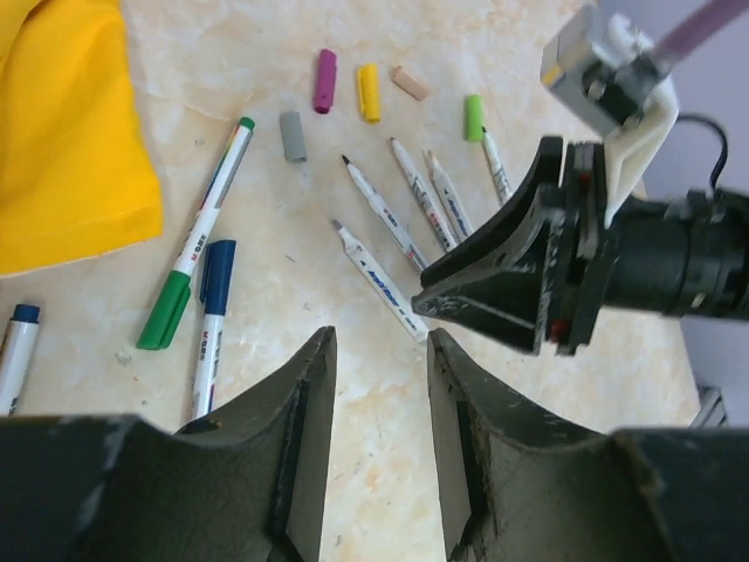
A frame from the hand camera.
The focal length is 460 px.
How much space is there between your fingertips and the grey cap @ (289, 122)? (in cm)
About 19 cm
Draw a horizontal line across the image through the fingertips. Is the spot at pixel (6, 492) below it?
Yes
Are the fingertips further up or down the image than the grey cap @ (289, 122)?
Down
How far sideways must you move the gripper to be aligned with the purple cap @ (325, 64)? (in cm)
4 cm left
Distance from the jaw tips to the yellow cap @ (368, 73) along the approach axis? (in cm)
About 24 cm
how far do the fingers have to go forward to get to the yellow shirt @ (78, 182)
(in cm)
About 8 cm
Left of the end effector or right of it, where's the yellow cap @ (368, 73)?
Left
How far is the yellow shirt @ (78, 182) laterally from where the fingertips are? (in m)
0.13 m left
